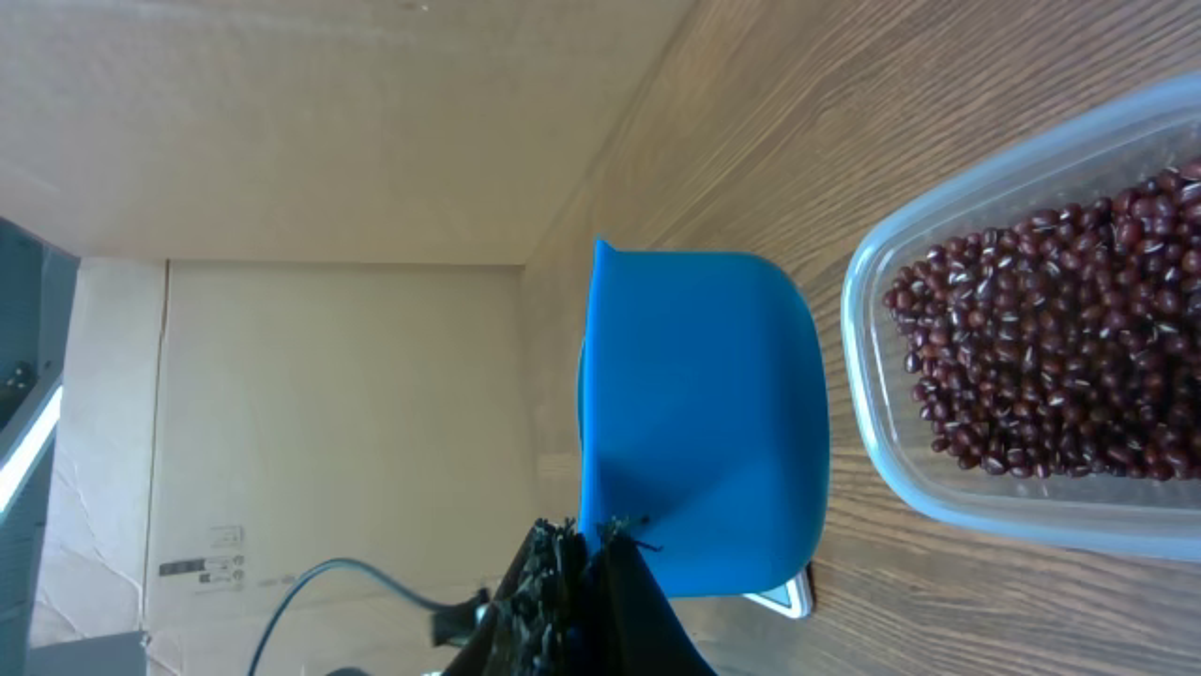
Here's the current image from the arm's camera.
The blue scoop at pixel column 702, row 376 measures 4 centimeters across.
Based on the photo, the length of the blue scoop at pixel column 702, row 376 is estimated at 6 centimeters.
